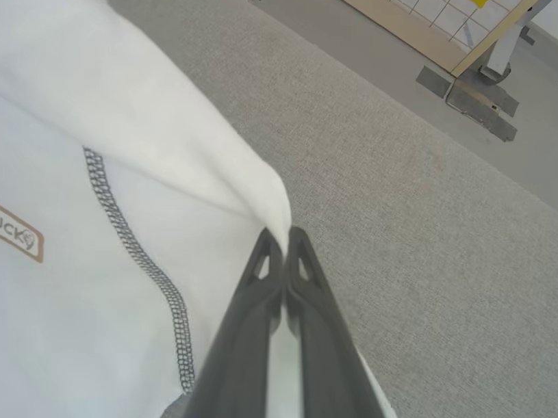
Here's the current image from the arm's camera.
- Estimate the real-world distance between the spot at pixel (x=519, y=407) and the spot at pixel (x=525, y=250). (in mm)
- approx 117 millimeters
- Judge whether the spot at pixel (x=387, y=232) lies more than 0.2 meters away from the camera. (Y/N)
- Y.
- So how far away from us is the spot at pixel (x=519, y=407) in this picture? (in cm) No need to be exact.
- It's roughly 24 centimeters from the lens.
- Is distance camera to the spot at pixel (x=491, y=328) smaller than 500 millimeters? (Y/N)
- Y.
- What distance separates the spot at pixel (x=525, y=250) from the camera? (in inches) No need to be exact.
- Roughly 11 inches from the viewpoint.
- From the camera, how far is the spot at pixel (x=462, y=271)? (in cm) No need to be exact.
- 26 centimeters from the camera.
